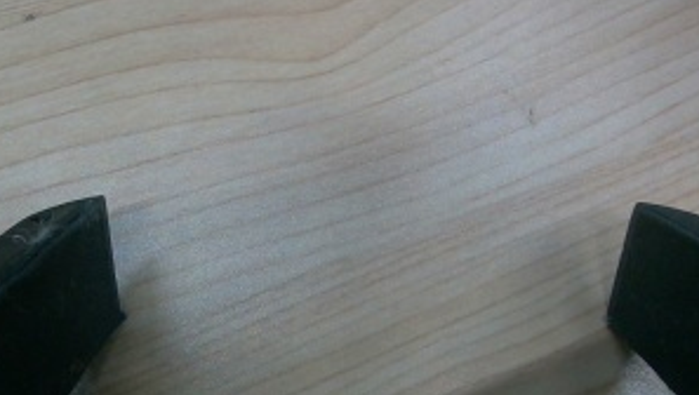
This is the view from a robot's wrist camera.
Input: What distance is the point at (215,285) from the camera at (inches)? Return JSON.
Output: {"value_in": 3.8}
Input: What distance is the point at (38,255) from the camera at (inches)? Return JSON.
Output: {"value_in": 2.5}
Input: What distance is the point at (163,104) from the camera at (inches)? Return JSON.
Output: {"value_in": 4.5}
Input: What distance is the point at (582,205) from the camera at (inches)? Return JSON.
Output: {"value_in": 4.3}
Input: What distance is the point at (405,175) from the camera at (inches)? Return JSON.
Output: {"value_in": 4.3}
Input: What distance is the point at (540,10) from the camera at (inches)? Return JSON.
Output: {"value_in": 5.2}
